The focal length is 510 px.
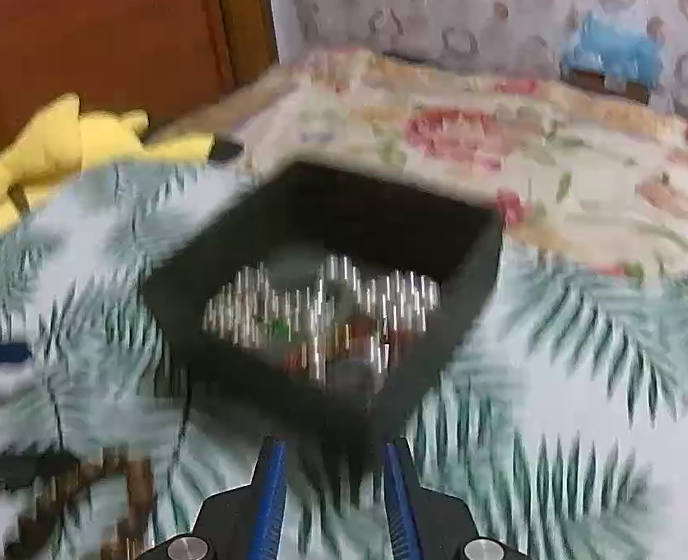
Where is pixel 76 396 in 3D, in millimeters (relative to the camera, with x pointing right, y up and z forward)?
(-148, -62, 248)

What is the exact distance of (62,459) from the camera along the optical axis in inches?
6.97

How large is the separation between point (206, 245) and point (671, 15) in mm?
1977

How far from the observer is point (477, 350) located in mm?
243

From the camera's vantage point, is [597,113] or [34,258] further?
[597,113]

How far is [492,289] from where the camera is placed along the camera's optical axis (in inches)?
10.05

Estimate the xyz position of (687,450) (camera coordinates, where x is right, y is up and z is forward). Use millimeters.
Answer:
(159, -74, 184)

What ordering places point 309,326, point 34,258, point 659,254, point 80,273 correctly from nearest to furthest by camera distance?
point 309,326 < point 80,273 < point 34,258 < point 659,254

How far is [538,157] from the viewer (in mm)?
963

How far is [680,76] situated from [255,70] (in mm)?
1540

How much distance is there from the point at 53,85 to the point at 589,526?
1133 millimetres

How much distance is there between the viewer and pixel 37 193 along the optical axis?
0.654 metres

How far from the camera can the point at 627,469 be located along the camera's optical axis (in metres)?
0.184

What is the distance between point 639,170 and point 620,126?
8.04 inches

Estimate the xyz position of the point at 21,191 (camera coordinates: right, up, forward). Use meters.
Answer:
(-0.482, 0.145, 0.646)

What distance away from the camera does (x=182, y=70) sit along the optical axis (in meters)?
1.203

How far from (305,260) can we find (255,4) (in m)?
2.172

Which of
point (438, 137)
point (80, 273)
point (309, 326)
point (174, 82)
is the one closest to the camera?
point (309, 326)

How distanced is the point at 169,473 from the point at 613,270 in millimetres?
678

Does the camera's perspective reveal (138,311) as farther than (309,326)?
Yes

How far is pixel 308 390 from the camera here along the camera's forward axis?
17.6 cm

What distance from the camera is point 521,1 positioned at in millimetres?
1682

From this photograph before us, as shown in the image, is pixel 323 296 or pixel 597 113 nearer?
pixel 323 296
